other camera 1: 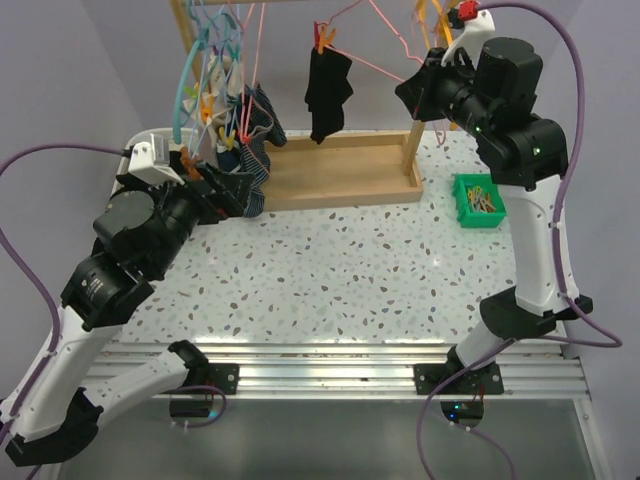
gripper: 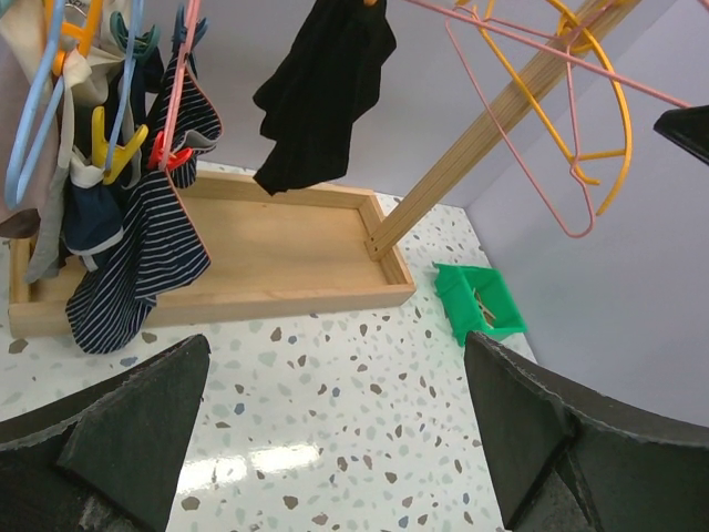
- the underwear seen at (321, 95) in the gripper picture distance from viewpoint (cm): 46.8
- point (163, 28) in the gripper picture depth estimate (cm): 55.4
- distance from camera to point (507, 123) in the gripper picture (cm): 58.0
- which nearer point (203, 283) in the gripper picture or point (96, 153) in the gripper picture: point (96, 153) in the gripper picture
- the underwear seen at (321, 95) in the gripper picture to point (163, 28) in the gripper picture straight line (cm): 26.2
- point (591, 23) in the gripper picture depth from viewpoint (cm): 47.8
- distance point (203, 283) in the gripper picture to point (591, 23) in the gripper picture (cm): 58.4
